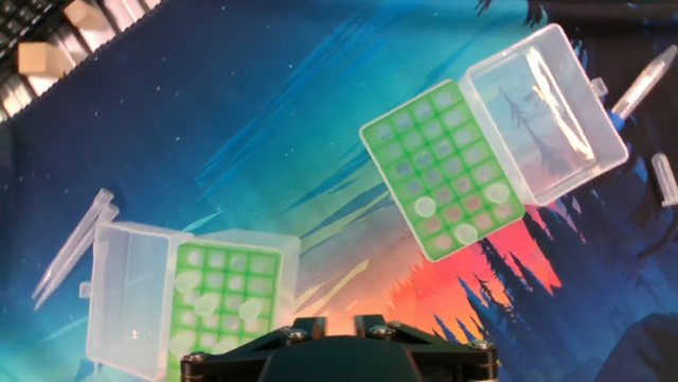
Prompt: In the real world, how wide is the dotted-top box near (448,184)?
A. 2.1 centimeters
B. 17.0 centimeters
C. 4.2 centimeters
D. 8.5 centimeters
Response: D

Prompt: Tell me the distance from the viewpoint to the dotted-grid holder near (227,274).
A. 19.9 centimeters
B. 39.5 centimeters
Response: B

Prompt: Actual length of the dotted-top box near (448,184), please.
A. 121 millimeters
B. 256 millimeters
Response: A

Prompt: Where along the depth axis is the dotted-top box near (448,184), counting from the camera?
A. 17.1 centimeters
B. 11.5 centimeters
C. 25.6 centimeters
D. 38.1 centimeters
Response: D

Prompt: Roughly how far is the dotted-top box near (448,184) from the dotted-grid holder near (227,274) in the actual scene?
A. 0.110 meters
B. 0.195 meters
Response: B

